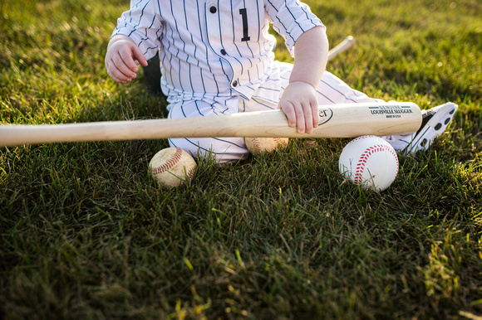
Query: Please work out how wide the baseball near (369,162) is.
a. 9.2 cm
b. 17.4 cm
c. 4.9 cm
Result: a.
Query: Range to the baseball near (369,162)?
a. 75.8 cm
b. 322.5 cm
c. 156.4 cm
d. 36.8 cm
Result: a.
